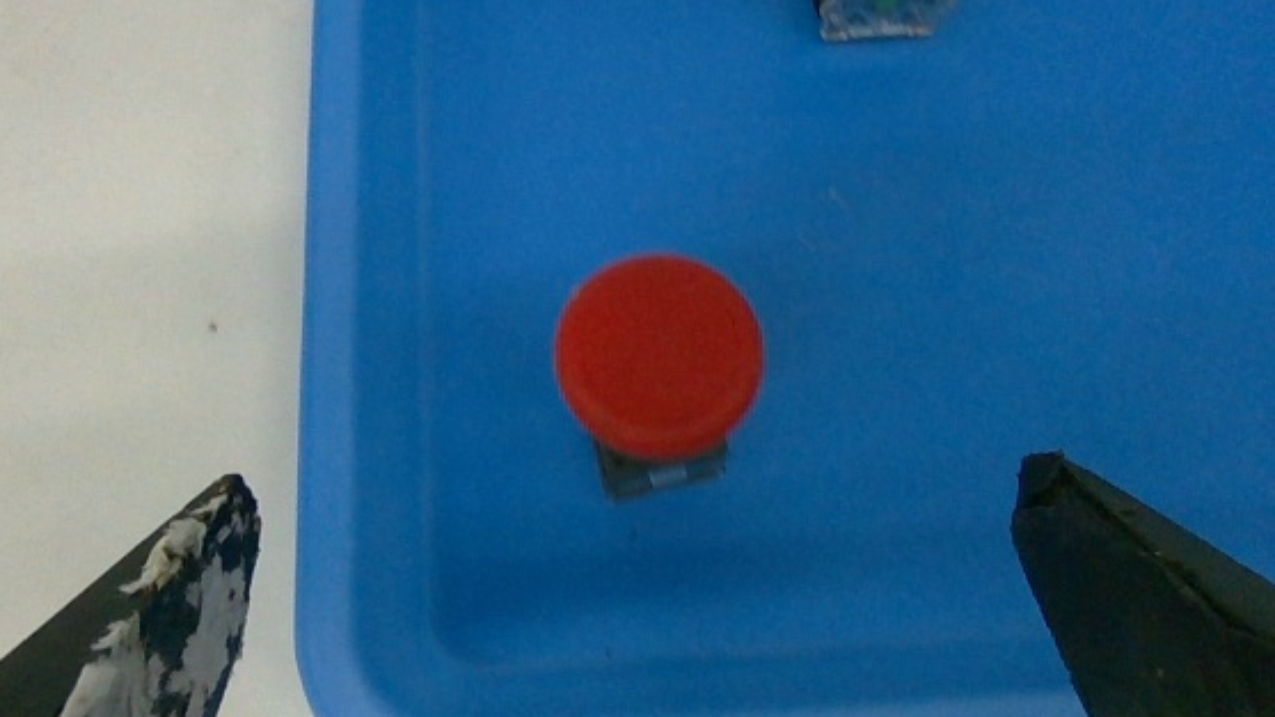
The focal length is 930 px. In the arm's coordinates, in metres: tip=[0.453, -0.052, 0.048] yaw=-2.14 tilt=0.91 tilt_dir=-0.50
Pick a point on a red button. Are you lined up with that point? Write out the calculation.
Red button: pixel (658, 353)
Where the gripper would land if lowered vertically: (654, 593)
Error right in the image ≈ 0.004 m
Error up in the image ≈ 0.037 m
Image right, in the arm's axes = (cos(yaw), sin(yaw)) = (cos(-2.14), sin(-2.14)) = (-0.539, -0.842)
Image up, in the arm's axes = (-sin(yaw), cos(yaw)) = (0.842, -0.539)
Move = error right * image right + error up * image up = 0.004 * (-0.539, -0.842) + 0.037 * (0.842, -0.539) = (0.029, -0.023) m
New position = tip + move = (0.453, -0.052) + (0.029, -0.023) = (0.482, -0.075) m
Length of the move = sqrt(0.029^2 + (-0.023)^2) = 0.037 m
Lined up (within 0.02 m)? 0.037 >= 0.02, so no
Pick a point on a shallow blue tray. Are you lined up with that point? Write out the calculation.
Shallow blue tray: pixel (362, 182)
Where the gripper would land if lowered vertically: (654, 593)
Error right in the image ≈ -0.068 m
Error up in the image ≈ 0.101 m
Image right, in the arm's axes = (cos(yaw), sin(yaw)) = (cos(-2.14), sin(-2.14)) = (-0.539, -0.842)
Image up, in the arm's axes = (-sin(yaw), cos(yaw)) = (0.842, -0.539)
Move = error right * image right + error up * image up = -0.068 * (-0.539, -0.842) + 0.101 * (0.842, -0.539) = (0.122, 0.003) m
New position = tip + move = (0.453, -0.052) + (0.122, 0.003) = (0.575, -0.049) m
Length of the move = sqrt(0.122^2 + 0.003^2) = 0.122 m
Lined up (within 0.02 m)? 0.122 >= 0.02, so no
